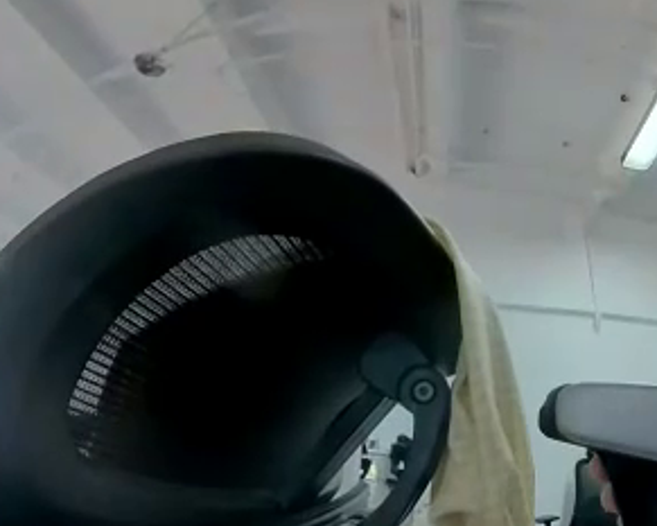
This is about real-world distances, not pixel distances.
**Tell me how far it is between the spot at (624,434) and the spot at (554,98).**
112.5 in

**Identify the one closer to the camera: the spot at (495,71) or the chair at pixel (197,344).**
the chair at pixel (197,344)

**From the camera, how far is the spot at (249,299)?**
5.4 in

